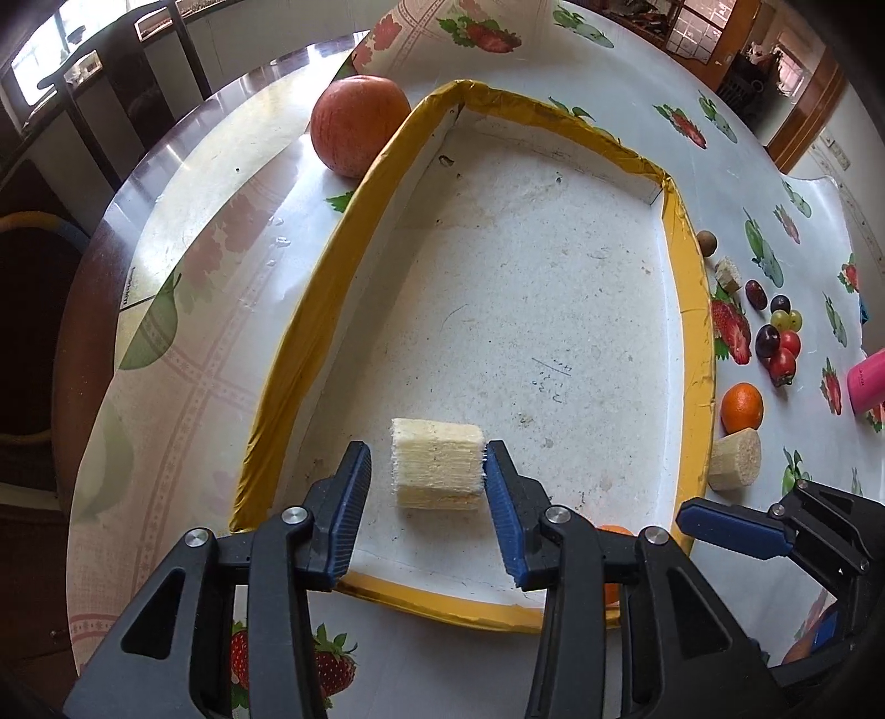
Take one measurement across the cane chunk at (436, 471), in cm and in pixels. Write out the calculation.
Actual span ~ 3.3 cm
Edge pixels: (435, 510), (438, 421)
Apparent span = sqrt((438 - 435)**2 + (510 - 421)**2) = 89 px
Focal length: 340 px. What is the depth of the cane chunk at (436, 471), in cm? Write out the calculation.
Distance = focal length * actual span / apparent span = 340 * 3.3 / 89 = 12.6 cm
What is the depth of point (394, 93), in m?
0.159
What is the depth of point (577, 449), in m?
0.149
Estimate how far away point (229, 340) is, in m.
0.149
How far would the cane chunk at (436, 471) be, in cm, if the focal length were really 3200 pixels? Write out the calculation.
Distance = focal length * actual span / apparent span = 3200 * 3.3 / 89 = 118.7 cm
